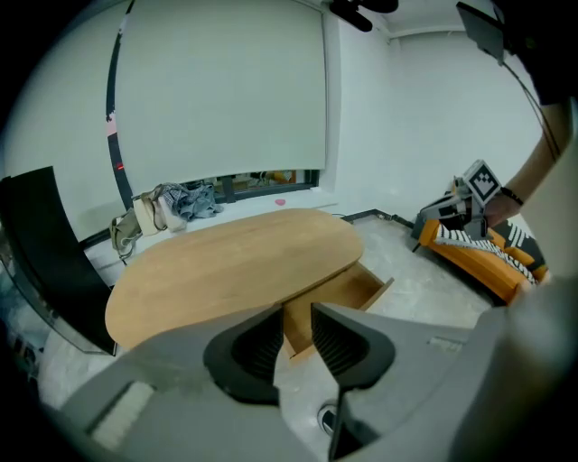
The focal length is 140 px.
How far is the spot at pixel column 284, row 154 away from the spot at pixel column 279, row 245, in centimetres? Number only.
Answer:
90.1
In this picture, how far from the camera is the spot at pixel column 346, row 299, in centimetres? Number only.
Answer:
37.8
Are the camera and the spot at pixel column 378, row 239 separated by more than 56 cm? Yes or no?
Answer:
Yes.
